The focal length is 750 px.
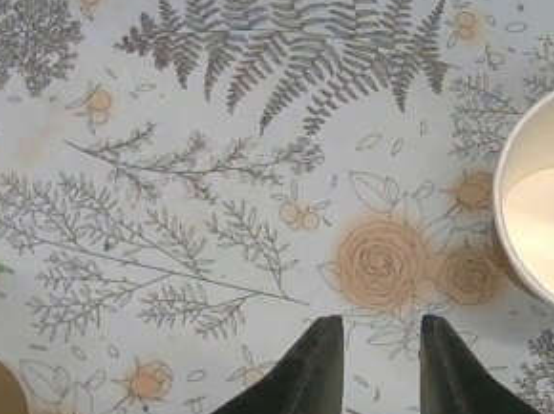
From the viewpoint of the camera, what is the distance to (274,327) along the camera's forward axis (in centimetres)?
34.3

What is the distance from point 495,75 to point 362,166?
0.078 meters

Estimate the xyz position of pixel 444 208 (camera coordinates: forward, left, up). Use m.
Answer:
(0.341, -0.078, -0.001)

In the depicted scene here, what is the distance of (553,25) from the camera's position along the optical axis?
0.349 meters

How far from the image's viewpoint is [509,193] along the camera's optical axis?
33.3cm

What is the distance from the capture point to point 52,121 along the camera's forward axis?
374 millimetres

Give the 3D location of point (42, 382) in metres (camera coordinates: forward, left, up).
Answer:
(0.353, 0.104, -0.080)

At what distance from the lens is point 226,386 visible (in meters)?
0.341

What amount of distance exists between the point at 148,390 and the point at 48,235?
86mm

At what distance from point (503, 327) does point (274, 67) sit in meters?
0.162

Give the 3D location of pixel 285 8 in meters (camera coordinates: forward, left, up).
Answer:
(0.368, -0.005, 0.095)

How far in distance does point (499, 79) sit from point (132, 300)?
0.655 feet

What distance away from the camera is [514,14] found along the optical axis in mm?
353

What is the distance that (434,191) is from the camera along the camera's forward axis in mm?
343

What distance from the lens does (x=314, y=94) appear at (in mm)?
359

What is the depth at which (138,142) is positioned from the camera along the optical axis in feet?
1.203

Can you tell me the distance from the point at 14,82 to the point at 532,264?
258mm

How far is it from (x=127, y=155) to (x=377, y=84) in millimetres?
122
